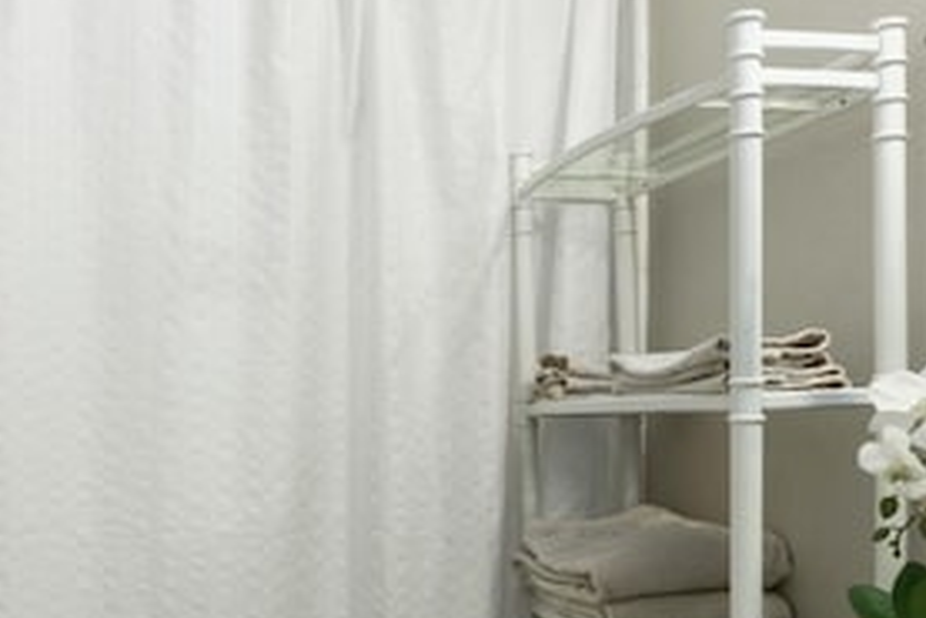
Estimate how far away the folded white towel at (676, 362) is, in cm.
166.1
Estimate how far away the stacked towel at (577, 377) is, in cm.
199.0
